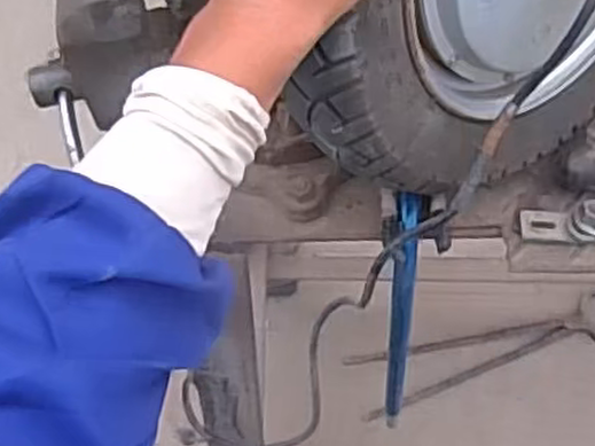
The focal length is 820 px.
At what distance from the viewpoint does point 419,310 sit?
4.555 ft

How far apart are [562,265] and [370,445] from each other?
77.4 cm

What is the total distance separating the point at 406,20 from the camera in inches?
17.84

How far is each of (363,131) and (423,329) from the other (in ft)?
3.098

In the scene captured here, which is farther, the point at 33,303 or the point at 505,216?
the point at 505,216

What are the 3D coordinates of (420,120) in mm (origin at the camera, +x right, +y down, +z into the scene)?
(74, -62, 497)

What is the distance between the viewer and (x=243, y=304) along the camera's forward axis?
71.1 cm

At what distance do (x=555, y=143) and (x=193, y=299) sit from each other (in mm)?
373

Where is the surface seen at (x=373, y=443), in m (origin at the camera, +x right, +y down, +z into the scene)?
(0.120, 0.348, 1.306)

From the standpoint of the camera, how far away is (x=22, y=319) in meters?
0.308

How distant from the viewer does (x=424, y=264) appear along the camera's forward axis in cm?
139.5

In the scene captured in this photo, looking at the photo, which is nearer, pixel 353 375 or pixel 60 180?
pixel 60 180

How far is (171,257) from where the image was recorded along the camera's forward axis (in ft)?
1.061

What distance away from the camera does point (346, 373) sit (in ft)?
4.488

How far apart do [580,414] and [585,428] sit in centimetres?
2.2

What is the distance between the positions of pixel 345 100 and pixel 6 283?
218mm

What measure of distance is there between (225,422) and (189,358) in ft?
1.656

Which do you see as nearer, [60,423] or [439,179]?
[60,423]

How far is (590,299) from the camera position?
139.2 centimetres

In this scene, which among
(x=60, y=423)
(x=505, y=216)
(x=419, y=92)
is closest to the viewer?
(x=60, y=423)

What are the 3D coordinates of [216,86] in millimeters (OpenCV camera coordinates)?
(-34, -57, 341)

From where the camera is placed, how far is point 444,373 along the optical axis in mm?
1363

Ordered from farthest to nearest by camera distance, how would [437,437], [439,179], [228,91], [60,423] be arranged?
[437,437], [439,179], [228,91], [60,423]
